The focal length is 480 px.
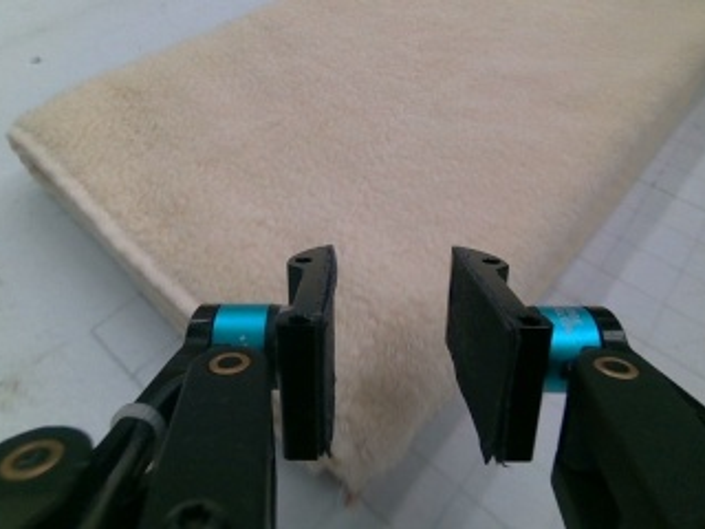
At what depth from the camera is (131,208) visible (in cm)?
16.4

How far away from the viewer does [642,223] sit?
0.640 ft

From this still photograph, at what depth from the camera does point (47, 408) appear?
0.141 m

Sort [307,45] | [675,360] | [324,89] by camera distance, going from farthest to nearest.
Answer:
1. [307,45]
2. [324,89]
3. [675,360]

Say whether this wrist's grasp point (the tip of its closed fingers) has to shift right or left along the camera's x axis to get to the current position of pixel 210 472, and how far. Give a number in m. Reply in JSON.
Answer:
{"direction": "left", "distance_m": 0.023}

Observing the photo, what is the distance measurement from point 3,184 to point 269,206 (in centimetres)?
12.0

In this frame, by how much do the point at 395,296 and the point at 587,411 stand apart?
0.255 ft

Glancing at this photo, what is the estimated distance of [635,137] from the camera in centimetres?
20.0

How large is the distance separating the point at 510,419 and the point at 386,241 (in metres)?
0.092

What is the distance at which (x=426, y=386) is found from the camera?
123 millimetres

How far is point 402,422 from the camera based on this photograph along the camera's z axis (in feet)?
0.415

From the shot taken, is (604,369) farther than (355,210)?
No

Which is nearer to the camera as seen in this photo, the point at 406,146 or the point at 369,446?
the point at 369,446

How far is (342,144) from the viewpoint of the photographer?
193 mm

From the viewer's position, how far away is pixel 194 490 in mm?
48

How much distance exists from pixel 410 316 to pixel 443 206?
5.4 cm

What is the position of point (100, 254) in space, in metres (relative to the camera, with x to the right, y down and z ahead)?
(-0.094, -0.004, 0.176)

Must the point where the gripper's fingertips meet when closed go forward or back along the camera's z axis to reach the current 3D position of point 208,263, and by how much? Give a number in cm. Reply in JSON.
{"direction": "forward", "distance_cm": 3.5}

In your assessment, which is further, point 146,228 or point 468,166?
point 468,166

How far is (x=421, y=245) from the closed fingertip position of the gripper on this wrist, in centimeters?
5.2

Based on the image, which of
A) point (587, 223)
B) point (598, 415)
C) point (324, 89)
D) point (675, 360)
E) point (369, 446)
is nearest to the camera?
point (598, 415)

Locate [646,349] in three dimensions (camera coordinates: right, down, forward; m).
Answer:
(0.098, 0.028, 0.160)

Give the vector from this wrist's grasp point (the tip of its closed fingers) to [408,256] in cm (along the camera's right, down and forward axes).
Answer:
(1.0, -1.0, 4.3)

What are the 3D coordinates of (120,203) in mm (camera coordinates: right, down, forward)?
(-81, -21, 165)

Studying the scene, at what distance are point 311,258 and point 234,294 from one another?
46 mm

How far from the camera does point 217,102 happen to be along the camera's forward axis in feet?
0.676

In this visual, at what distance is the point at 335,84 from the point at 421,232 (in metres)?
0.095
